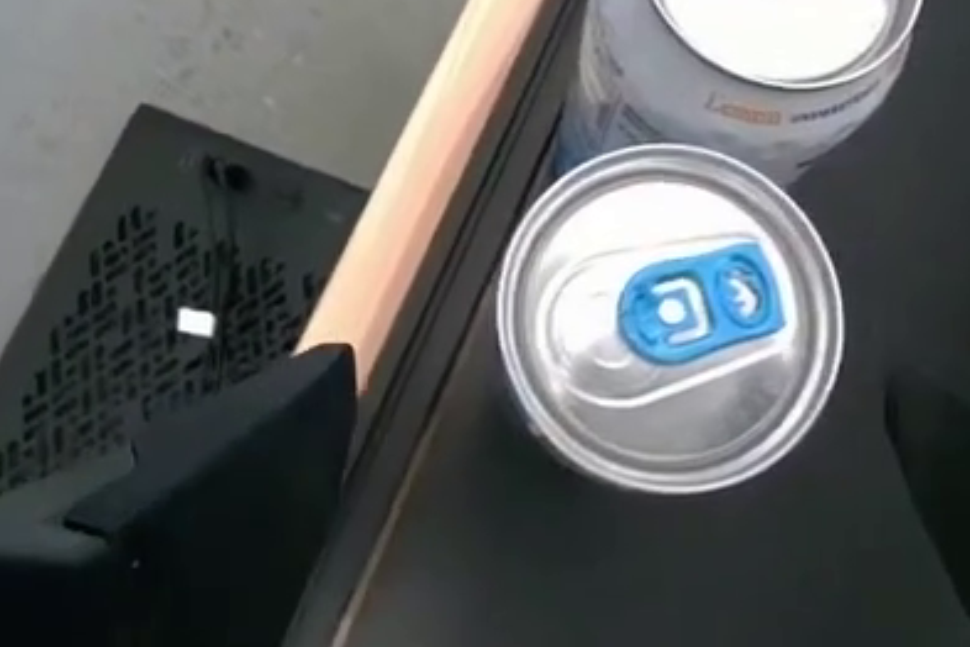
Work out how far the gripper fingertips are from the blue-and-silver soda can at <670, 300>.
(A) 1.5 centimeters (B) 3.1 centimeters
A
